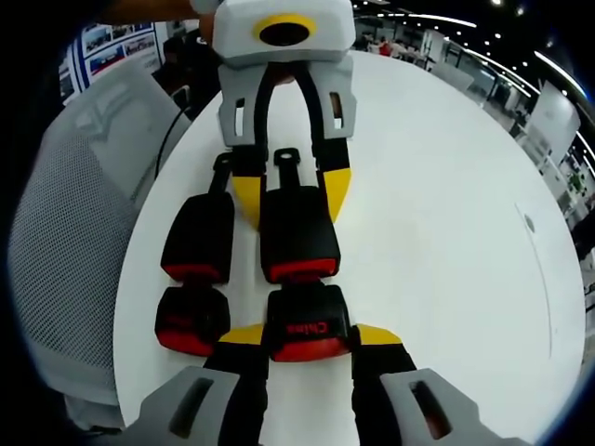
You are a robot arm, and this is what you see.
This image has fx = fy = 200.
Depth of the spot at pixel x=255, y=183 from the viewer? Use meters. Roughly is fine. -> Around 0.14 m.
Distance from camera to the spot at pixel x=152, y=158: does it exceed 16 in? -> No.
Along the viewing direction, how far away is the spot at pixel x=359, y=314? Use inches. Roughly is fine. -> It's 5 in away.
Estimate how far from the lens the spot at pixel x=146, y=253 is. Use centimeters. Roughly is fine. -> Estimated at 15 cm.
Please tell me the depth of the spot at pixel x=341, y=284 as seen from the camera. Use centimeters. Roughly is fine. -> Depth: 15 cm.
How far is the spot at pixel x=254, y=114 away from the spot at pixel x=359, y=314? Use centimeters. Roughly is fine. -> Roughly 16 cm.
